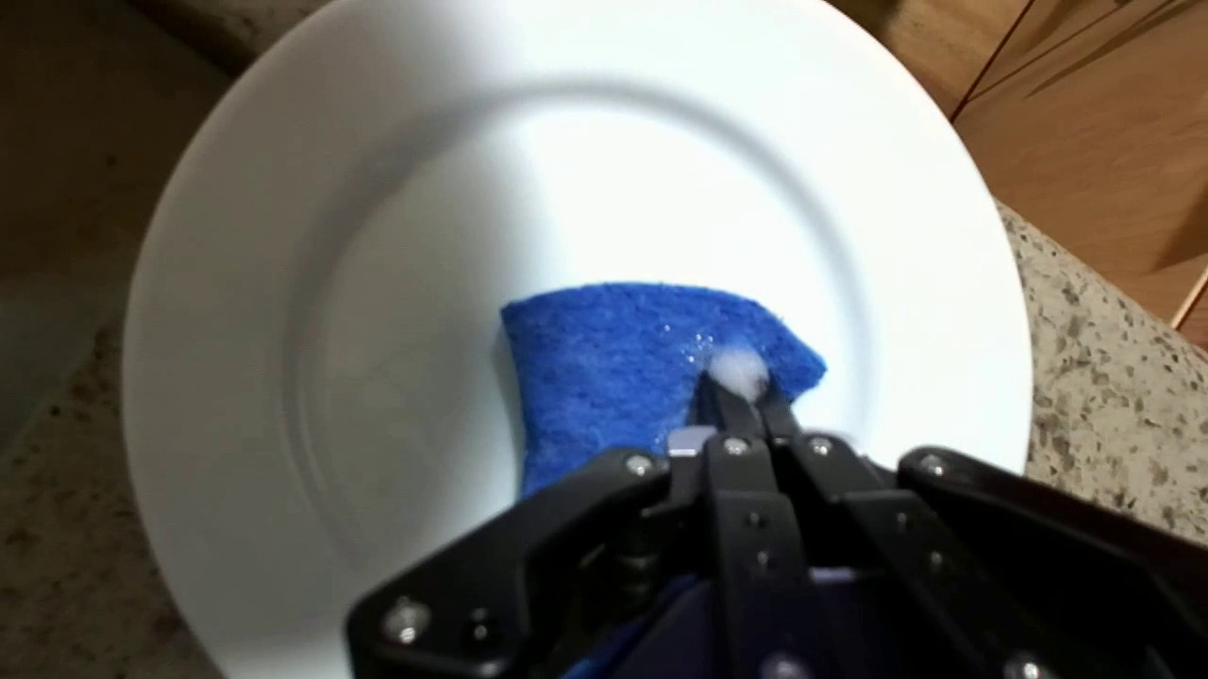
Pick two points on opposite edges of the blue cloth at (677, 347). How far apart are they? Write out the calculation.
Real size ~ 6.7 cm
Opposite edges: (520, 399), (775, 315)
Size in the image = sqrt((775 - 520)**2 + (399 - 315)**2) = 268 px
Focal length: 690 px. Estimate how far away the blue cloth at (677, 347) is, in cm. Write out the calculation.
Depth = focal length * real size / size in the image = 690 * 6.7 / 268 = 17.2 cm
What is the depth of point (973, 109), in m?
0.955
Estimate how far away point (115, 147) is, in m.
0.330
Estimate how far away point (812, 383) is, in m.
0.173
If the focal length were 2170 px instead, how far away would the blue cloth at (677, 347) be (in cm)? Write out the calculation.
Depth = focal length * real size / size in the image = 2170 * 6.7 / 268 = 54.2 cm
